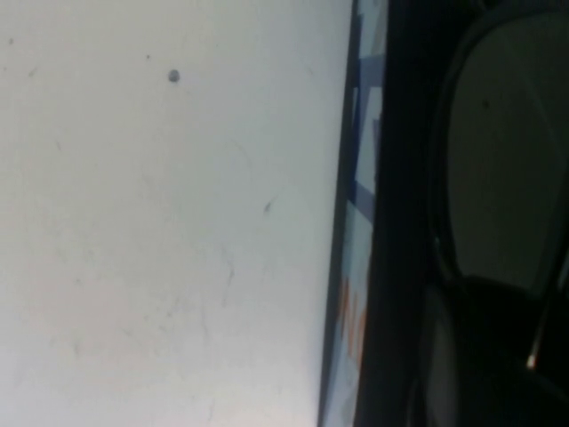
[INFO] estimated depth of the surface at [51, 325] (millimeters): 166
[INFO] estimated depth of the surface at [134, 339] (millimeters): 168
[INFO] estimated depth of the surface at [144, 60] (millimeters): 153
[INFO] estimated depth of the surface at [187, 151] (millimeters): 159
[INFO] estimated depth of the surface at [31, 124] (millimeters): 156
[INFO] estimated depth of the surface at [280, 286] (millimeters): 166
